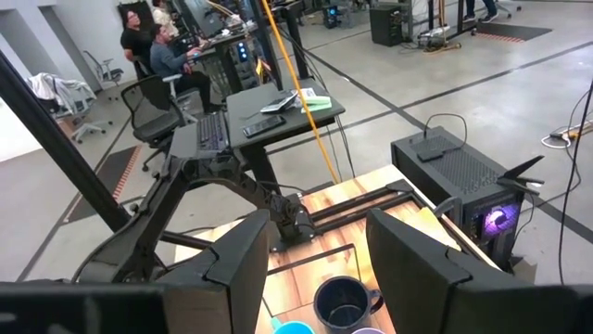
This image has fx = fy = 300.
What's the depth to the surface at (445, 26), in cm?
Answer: 491.0 centimetres.
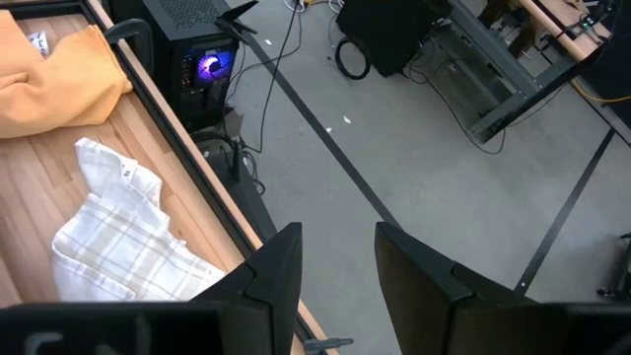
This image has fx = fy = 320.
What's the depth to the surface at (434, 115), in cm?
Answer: 251.2 centimetres.
